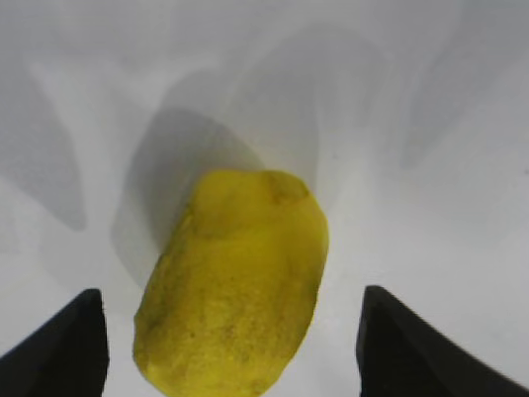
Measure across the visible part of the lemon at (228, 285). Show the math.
Real size ≈ 4.4 cm
Opposite edges: (161, 254), (310, 324)
Size in the image = √((310 − 161)² + (324 − 254)²) = 165 px
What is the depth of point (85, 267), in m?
0.16
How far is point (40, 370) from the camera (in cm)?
8.2
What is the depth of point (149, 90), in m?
0.14
